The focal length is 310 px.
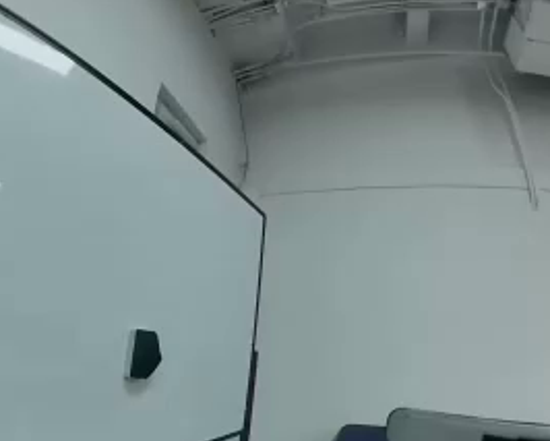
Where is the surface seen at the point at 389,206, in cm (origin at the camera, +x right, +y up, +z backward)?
(68.1, 10.1, -190.3)

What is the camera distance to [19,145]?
1.470 feet

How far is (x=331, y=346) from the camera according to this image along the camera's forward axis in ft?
5.331

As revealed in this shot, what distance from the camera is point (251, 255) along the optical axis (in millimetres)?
1186

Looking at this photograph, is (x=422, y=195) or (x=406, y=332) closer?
(x=406, y=332)

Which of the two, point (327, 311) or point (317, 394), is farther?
point (327, 311)

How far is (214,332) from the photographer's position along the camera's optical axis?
0.894m

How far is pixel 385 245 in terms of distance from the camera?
71.12 inches

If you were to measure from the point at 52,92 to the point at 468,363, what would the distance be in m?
1.980

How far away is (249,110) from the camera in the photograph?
7.864 feet

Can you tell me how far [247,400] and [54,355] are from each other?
801 millimetres

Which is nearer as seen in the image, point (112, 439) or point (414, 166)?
point (112, 439)

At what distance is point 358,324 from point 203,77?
1631 mm

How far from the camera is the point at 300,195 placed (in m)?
2.067

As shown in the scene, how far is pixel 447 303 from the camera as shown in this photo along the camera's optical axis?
1.598 metres

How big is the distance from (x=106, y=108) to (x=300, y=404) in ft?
5.338

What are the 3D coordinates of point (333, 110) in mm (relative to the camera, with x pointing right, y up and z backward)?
(411, 759, -2231)
